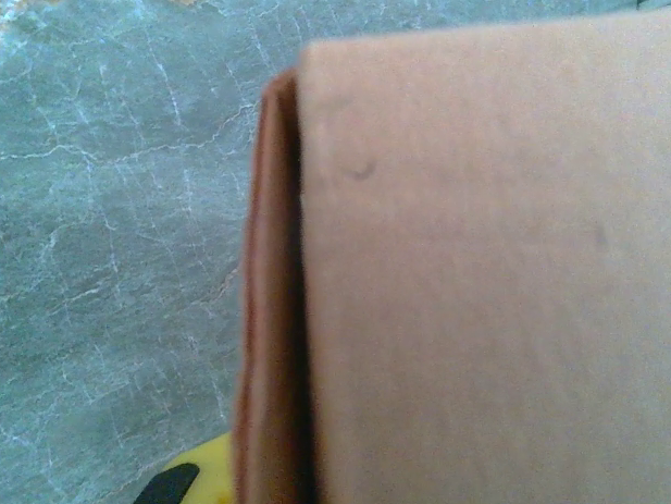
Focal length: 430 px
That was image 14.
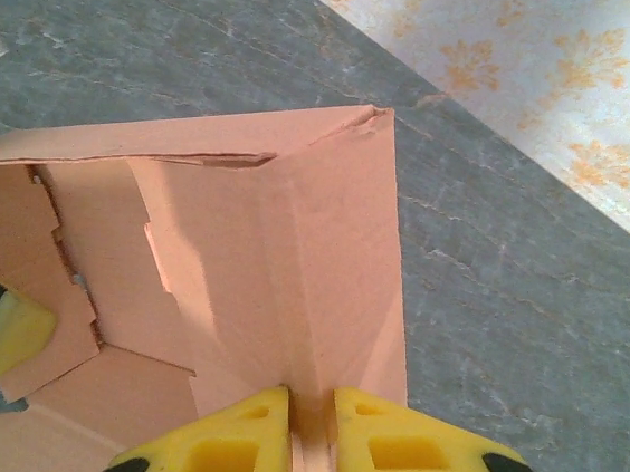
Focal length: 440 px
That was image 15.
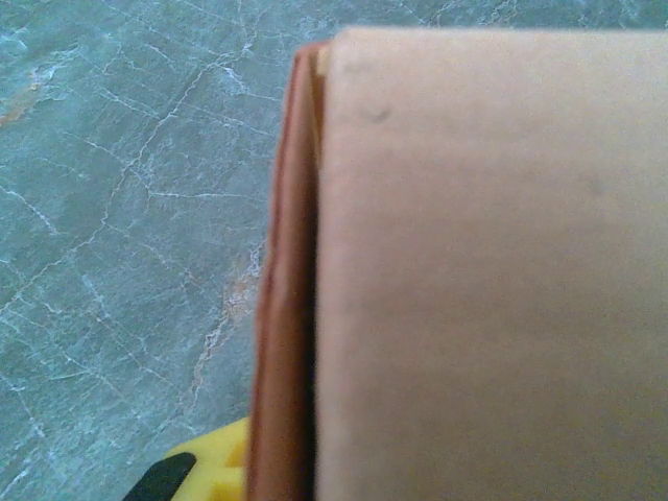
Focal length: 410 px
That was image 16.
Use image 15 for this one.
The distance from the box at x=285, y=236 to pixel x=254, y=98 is 31 cm.
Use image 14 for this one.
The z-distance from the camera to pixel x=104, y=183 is 14 cm.
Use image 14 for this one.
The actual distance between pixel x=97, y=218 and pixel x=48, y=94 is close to 4 cm.
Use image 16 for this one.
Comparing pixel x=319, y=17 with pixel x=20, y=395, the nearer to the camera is pixel x=20, y=395.
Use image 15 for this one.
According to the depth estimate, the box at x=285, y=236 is 8 cm from the camera.
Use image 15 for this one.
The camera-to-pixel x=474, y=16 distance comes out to 36 cm.
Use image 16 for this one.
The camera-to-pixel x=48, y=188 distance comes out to 13 cm.
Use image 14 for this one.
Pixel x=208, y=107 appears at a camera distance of 16 cm.
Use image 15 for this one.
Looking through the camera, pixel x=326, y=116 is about 10 cm away.
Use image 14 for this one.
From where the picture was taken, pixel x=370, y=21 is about 22 cm away.
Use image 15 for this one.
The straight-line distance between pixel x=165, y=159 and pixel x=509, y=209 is 36 cm.
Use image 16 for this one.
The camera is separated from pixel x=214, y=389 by 12 cm.
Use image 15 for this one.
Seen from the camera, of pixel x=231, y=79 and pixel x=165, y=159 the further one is pixel x=231, y=79.
